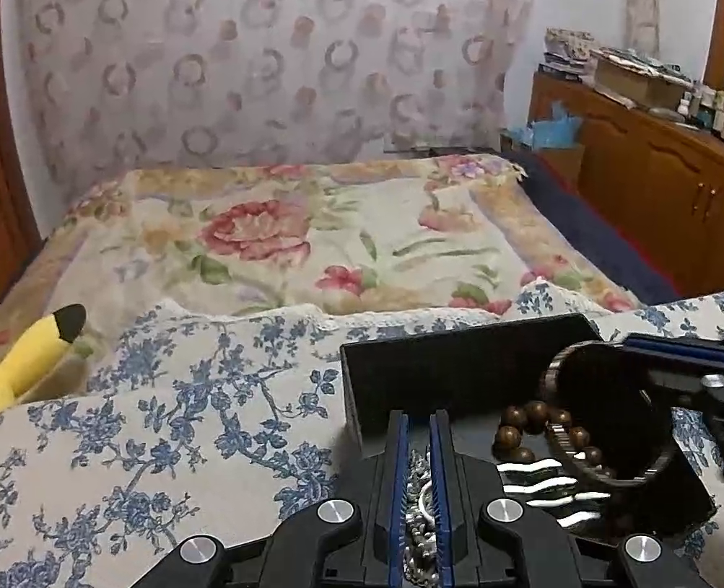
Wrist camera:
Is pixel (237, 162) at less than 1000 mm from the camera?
No
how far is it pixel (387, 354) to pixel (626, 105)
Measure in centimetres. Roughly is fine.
roughly 170 cm
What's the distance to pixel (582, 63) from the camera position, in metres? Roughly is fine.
Around 1.63 m.
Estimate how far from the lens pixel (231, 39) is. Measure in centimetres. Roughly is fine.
I'd say 157 cm.
